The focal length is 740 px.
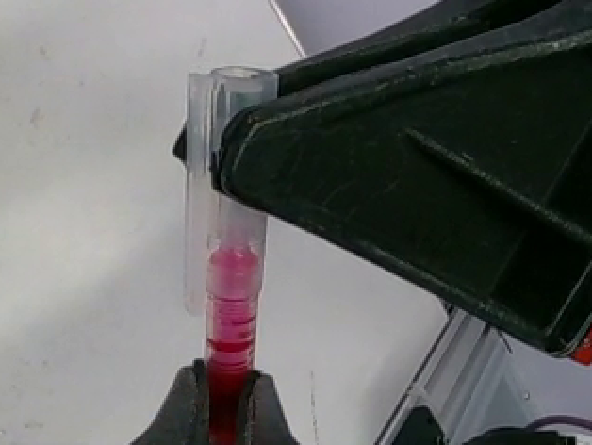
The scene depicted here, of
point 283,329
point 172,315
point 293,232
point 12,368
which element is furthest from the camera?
point 293,232

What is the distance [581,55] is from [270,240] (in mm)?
437

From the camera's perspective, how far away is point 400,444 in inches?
23.34

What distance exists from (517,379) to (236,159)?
749mm

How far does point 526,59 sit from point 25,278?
0.34m

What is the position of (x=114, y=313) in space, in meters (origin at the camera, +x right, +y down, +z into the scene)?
(-0.110, 0.056, 0.441)

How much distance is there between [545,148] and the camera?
0.15 metres

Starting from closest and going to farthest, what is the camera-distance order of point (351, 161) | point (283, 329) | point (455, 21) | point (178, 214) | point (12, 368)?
point (351, 161)
point (455, 21)
point (12, 368)
point (178, 214)
point (283, 329)

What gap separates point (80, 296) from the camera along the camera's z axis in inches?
16.83

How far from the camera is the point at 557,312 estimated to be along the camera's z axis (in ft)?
0.49

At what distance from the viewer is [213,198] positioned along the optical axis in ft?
0.42

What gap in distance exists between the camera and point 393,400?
626mm

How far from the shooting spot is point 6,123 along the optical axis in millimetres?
432

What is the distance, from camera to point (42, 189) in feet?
1.43

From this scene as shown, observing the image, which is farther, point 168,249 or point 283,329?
point 283,329

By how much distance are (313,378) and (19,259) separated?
247mm

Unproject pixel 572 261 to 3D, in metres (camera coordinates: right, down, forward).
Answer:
(0.055, 0.008, 0.150)

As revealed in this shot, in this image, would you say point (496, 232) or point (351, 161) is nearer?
point (351, 161)

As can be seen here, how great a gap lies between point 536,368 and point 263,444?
0.76m

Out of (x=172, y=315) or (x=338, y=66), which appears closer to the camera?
(x=338, y=66)

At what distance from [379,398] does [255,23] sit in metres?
0.34

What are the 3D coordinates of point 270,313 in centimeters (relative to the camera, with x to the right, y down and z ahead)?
(-1.9, 6.9, 54.7)

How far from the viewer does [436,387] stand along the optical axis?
67.6cm
